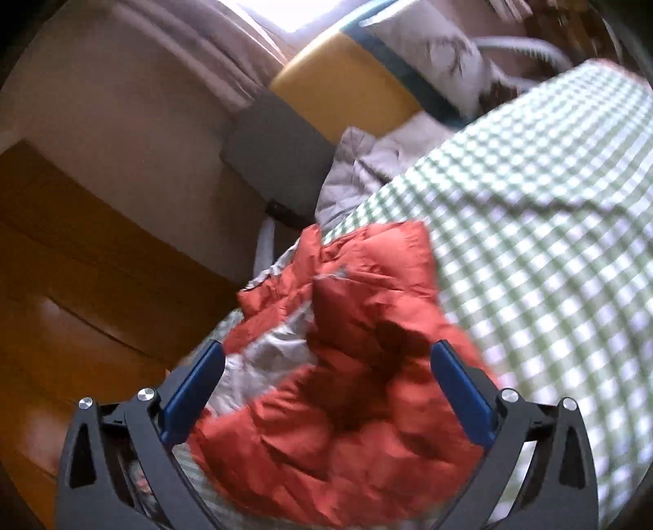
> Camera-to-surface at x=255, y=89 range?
906 millimetres
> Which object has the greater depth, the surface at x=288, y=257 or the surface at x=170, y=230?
The surface at x=170, y=230
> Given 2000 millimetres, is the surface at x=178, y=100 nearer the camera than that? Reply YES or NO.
YES
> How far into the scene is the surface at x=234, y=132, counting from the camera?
923 millimetres
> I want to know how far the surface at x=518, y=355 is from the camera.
166 millimetres
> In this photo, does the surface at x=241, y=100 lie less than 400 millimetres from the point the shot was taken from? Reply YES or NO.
NO
